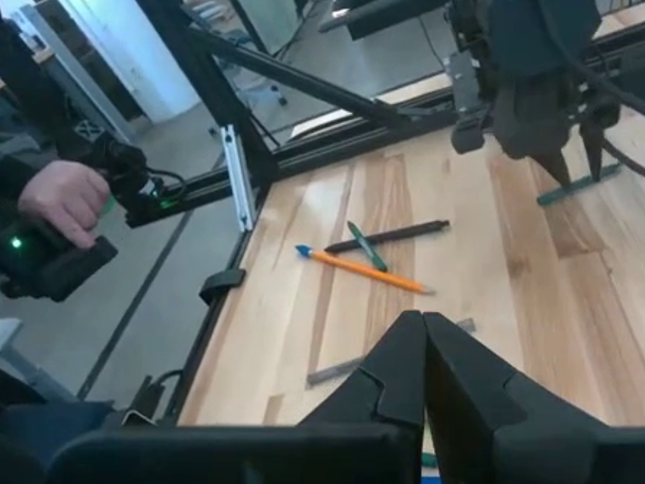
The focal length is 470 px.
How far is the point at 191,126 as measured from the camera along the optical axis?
13.571 ft

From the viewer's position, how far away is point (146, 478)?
0.124 feet

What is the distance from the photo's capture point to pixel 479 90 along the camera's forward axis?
0.592m

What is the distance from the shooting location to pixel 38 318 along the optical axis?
2.914 metres

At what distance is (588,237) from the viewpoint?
1.248 ft

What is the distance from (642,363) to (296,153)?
56.2 cm

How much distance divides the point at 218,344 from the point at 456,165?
0.338 metres

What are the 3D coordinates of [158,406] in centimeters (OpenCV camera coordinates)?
(-15.1, 15.3, 45.2)

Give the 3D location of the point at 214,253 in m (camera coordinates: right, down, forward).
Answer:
(-0.554, 0.061, 2.521)

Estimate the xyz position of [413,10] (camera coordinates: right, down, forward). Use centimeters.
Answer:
(20.4, -51.5, 103.4)

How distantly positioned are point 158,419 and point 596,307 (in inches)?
15.53

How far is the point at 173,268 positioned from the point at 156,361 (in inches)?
25.94

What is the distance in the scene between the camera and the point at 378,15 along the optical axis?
104.1cm

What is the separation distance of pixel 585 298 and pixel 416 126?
1.198ft

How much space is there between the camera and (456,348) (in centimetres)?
8.2

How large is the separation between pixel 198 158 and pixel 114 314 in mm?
1372

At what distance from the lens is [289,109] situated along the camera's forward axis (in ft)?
11.102

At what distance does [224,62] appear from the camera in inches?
24.98

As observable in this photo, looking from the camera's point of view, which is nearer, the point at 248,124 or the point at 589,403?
the point at 589,403

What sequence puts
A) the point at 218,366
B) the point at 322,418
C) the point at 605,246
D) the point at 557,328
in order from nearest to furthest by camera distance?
the point at 322,418, the point at 557,328, the point at 605,246, the point at 218,366

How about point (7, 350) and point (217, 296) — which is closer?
point (217, 296)

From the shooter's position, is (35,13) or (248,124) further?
(35,13)

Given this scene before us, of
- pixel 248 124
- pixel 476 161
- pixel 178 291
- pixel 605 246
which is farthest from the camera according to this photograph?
pixel 178 291
